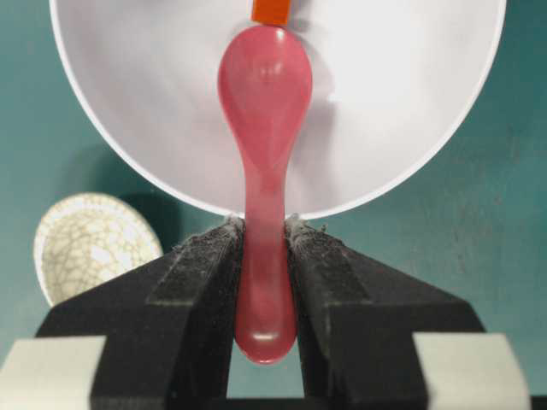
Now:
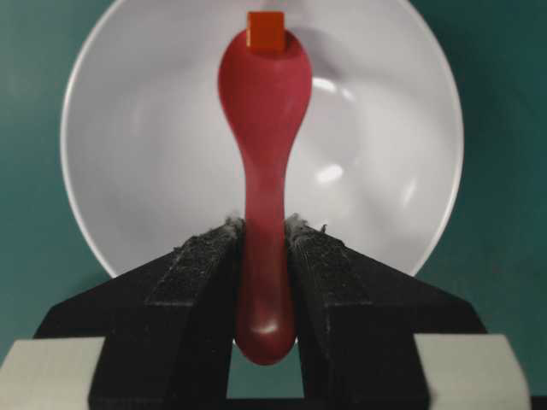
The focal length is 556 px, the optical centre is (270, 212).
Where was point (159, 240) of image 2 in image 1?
[161, 111]
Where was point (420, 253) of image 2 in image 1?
[446, 131]
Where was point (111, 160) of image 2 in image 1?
[108, 17]
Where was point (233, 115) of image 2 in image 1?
moved
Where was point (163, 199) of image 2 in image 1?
[166, 66]
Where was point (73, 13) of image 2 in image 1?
out of view
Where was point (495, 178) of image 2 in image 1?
[528, 57]
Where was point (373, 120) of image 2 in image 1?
out of view
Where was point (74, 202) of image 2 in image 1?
[68, 63]
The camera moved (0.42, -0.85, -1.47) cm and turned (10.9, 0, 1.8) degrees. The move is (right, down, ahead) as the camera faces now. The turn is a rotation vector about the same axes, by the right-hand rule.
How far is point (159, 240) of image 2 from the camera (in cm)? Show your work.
In image 1: (161, 111)
Lens distortion: small
Without the rotation = (161, 111) rotated by (-10.9, 0, -1.8) degrees = (161, 221)
Shift in y = 221 - 240 = -19 px
Pixels from centre = 221 - 212 = 9 px
Depth = (focal length · move down - pixels from centre · move ahead) / shift = (556 · (-0.85) - 9 · (-1.47)) / (-19) = (-472.6 - (-13.23)) / (-19) = -459.37 / (-19) = 24.2 cm
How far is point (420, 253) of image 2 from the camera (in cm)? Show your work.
In image 1: (446, 131)
Lens distortion: small
Without the rotation = (446, 131) rotated by (-10.9, 0, -1.8) degrees = (443, 232)
Shift in x = 443 - 420 = 23 px
Pixels from centre = 443 - 270 = 173 px
Depth = (focal length · move right - pixels from centre · move ahead) / shift = (556 · 0.42 - 173 · (-1.47)) / 23 = (233.52 - (-254.31)) / 23 = 487.83 / 23 = 21.2 cm
